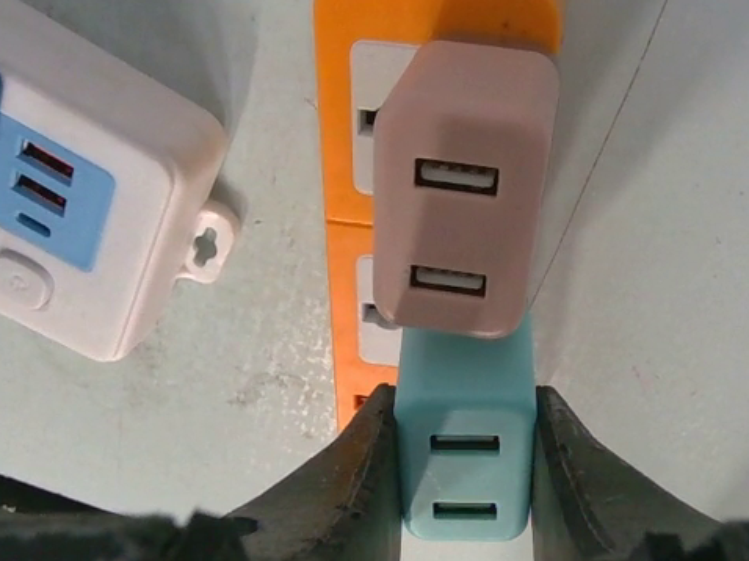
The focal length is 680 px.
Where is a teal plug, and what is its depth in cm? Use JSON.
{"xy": [467, 375], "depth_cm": 12.2}
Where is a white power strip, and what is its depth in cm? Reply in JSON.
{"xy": [102, 226], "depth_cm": 16.7}
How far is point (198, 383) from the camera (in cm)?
24.0
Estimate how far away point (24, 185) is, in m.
0.17
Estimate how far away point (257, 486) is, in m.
0.27
